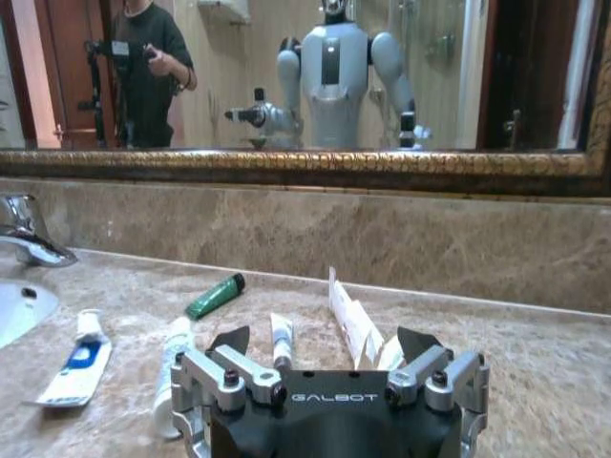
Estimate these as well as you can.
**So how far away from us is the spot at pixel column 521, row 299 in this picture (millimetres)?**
467

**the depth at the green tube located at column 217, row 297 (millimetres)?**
502

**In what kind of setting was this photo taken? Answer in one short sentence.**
It was taken in a bathroom, at a sink counter.

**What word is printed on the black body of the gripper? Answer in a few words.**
GALBOT

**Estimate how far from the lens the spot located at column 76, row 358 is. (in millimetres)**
391

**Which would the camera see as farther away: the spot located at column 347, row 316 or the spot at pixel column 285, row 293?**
spot at pixel column 285, row 293

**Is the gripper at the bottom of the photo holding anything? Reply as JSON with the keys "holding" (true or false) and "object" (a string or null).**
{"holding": false, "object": null}

